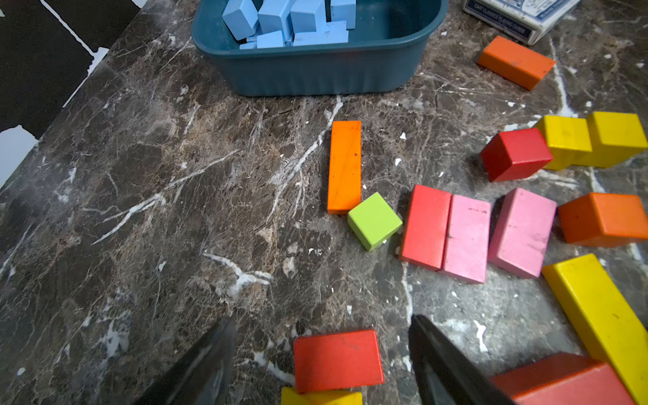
Shift the hand to face the matte light sky-blue block located at (x=343, y=13): how much over and up or down in millimetres? No need to be exact.

right 30, up 149

The red block located at (x=516, y=154) — how much sideways and how much up or down to line up in millimetres? No need to be exact.

right 155, up 35

What's the range from the camera to the red block located at (x=516, y=154) in millimetres? No need to be exact.

178

Measured only along the gripper's pointing direction, how far away from the fingertips is the matte light sky-blue block located at (x=343, y=13) in millimetres? No need to be exact.

280

